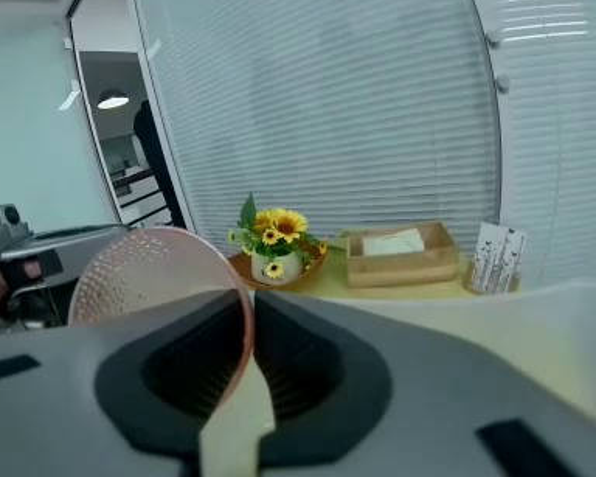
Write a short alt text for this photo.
A wrist or gripper camera view of a pink-rimmed perforated object held in dark jaws, with a table of decorations and window blinds behind it.

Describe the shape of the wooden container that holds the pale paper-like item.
It is a rectangular, open-topped box.

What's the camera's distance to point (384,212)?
61.2 centimeters

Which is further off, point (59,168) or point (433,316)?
point (59,168)

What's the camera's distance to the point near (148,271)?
12.3 centimeters

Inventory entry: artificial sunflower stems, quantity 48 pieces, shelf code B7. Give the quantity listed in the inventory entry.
48 pieces

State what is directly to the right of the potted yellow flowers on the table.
An open wooden box with something pale inside it is to the right of the flowers.

